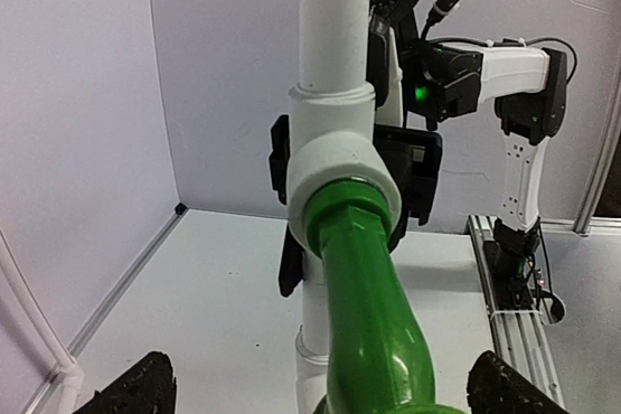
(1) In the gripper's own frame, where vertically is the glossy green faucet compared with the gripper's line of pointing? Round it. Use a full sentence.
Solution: Measured in the wrist cam image, the glossy green faucet's vertical distance from the end effector's aim line is 3 cm up.
